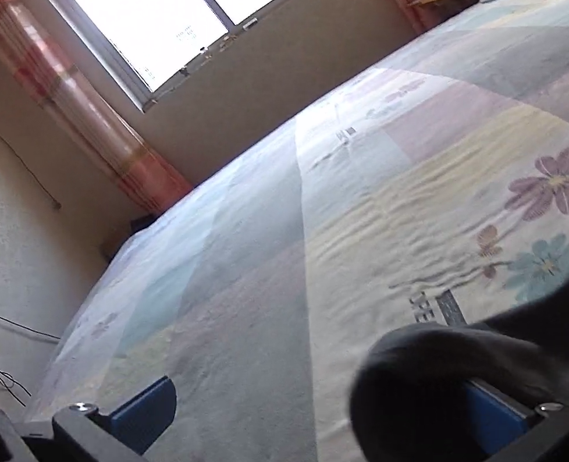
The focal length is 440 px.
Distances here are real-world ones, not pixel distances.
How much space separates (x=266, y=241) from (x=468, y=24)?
0.967m

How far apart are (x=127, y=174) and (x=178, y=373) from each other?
2.150 meters

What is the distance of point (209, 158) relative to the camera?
254.2 centimetres

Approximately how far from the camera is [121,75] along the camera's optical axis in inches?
96.64

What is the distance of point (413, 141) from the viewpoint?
605 millimetres

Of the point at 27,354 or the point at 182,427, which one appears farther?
the point at 27,354

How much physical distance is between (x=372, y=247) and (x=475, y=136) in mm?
208

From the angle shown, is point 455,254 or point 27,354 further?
point 27,354

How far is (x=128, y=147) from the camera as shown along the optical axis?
2383mm

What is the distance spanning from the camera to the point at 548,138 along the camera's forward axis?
1.290ft

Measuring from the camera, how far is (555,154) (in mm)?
368

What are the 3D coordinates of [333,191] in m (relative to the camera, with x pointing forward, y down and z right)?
(0.647, -0.059, 0.073)

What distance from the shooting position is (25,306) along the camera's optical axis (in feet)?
5.800

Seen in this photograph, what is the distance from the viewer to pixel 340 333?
37.3 cm

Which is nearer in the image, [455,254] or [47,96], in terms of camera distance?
[455,254]

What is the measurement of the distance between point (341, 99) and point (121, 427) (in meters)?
1.211

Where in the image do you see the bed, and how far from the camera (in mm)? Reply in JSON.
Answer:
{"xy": [380, 188], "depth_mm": 548}

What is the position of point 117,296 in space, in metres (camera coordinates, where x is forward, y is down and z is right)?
(1.063, 0.161, -0.436)
